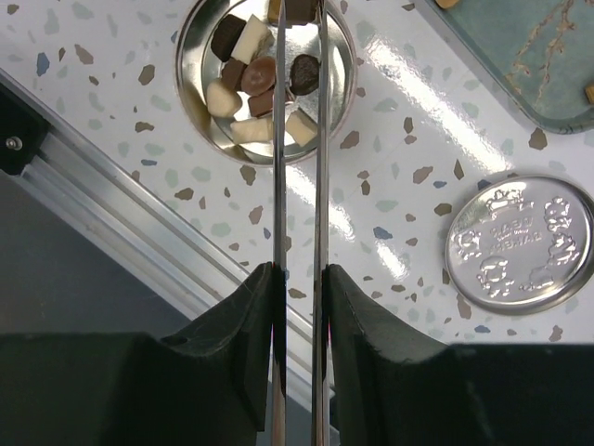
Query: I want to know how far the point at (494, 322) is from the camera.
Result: 37.1 cm
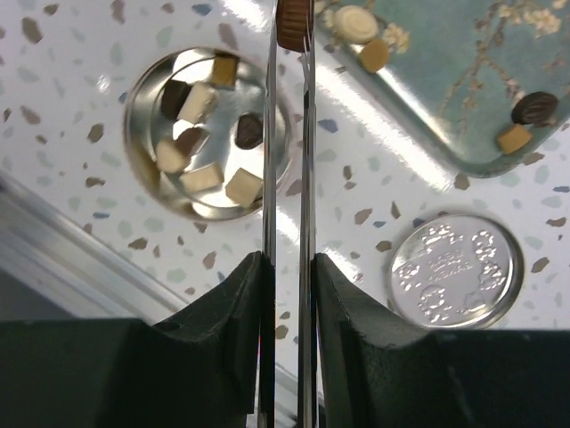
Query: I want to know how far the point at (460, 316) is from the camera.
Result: 37.5 cm
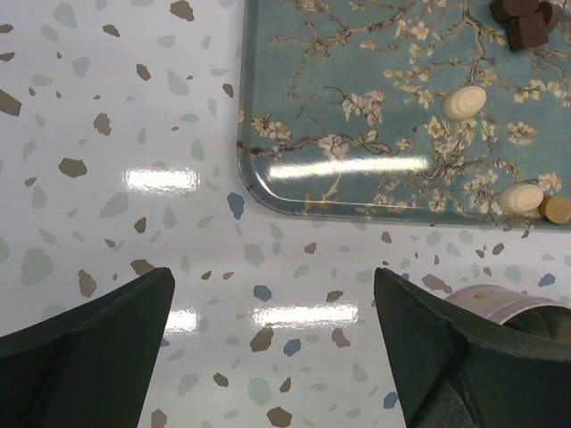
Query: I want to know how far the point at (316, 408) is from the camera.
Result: 28.5 cm
